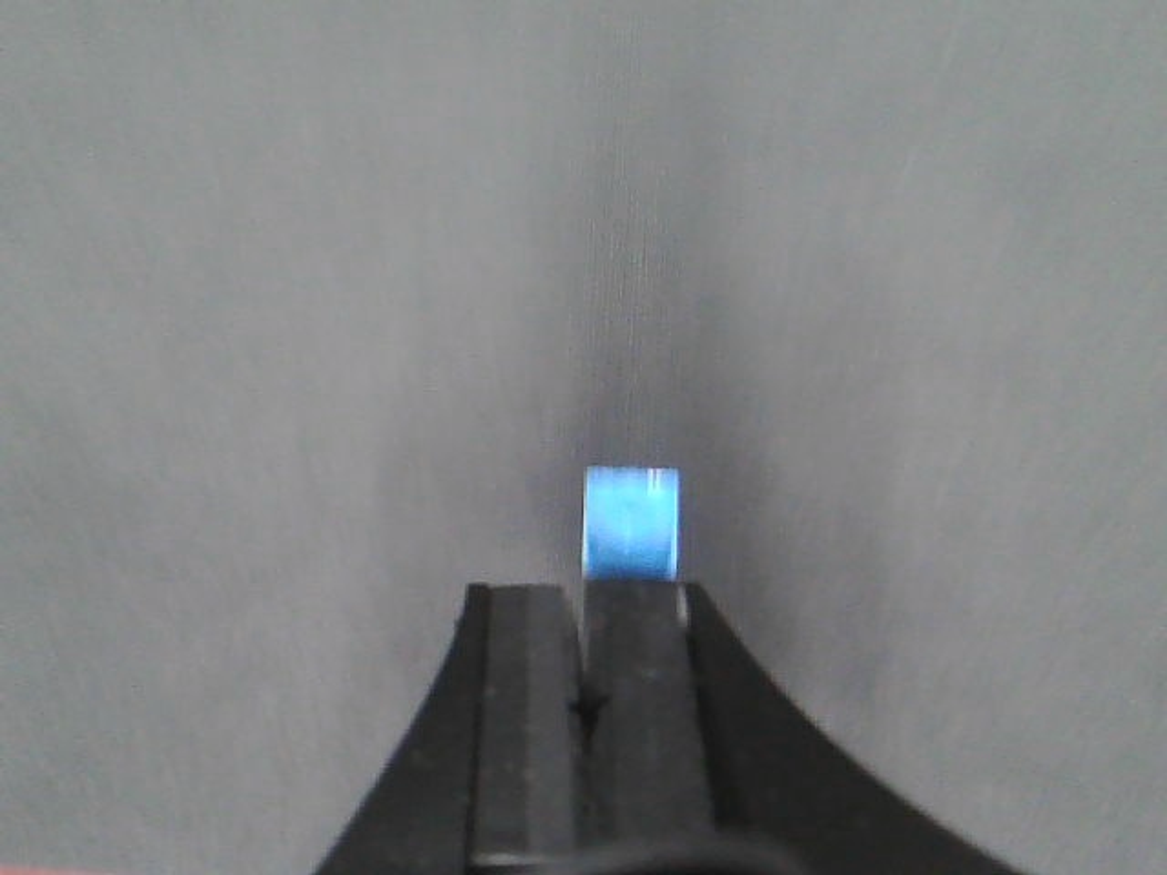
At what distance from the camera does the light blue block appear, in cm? The depth is 11.6 centimeters.
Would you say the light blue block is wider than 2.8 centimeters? No
